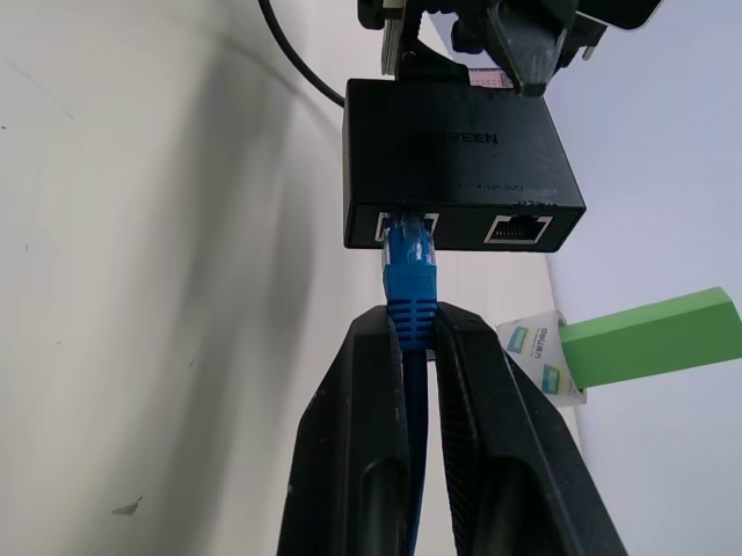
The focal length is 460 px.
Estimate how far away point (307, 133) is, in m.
0.27
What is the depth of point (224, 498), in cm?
15.0
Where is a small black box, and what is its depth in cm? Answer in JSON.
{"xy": [462, 155], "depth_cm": 12.6}
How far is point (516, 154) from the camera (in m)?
0.13
